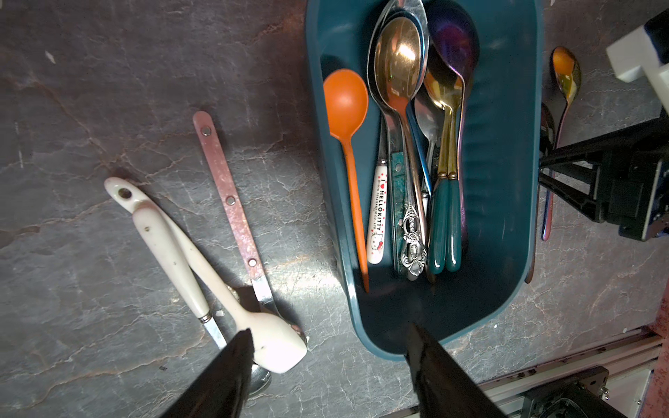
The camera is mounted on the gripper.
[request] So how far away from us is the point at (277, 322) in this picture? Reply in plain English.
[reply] 180 millimetres from the camera.
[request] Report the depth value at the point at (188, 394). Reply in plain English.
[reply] I'd estimate 63 millimetres.
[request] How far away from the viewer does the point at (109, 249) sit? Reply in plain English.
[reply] Looks like 157 millimetres.
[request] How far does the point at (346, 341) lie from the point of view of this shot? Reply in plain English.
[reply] 232 millimetres, roughly.
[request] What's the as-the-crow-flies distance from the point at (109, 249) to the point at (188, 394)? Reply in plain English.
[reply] roughly 146 millimetres
